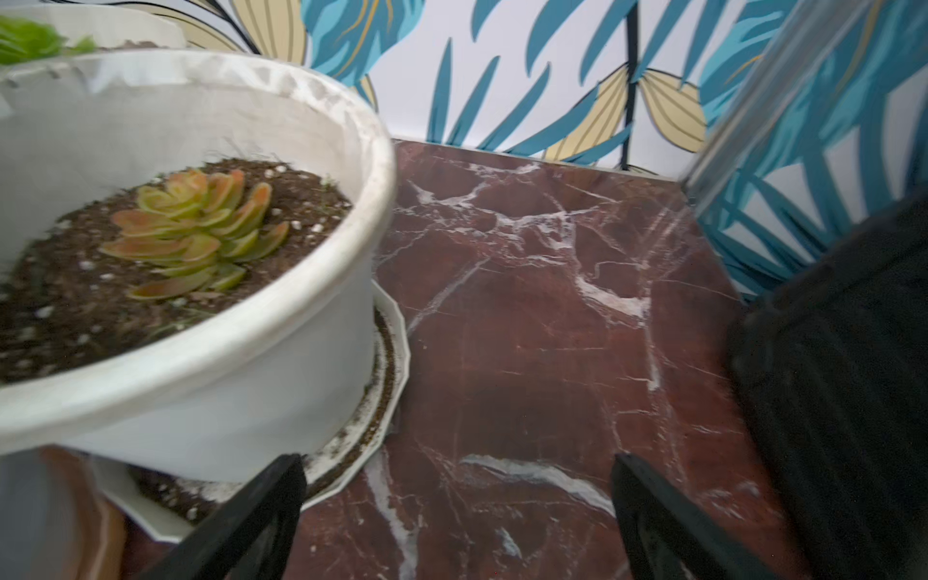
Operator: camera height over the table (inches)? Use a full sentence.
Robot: The camera is 8.3 inches above the table.
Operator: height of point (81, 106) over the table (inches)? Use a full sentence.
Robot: Relative to the table, the height of point (81, 106) is 5.0 inches.
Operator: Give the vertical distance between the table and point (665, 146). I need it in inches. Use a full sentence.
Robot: Measured up from the table, point (665, 146) is at 0.7 inches.
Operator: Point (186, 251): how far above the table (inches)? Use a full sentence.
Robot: Point (186, 251) is 4.5 inches above the table.
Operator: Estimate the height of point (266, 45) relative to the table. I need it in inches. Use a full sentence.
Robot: Point (266, 45) is 2.4 inches above the table.
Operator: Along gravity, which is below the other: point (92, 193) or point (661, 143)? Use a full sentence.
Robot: Of point (92, 193) and point (661, 143), point (661, 143) is lower.
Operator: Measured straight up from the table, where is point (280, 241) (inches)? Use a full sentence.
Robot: Measured up from the table, point (280, 241) is at 4.2 inches.
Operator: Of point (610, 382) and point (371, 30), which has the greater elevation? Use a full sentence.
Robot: The one that's higher is point (371, 30).
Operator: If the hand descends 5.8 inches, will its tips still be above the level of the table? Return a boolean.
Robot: False.
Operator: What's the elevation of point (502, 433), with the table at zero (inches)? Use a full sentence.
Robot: Point (502, 433) is 0.0 inches above the table.
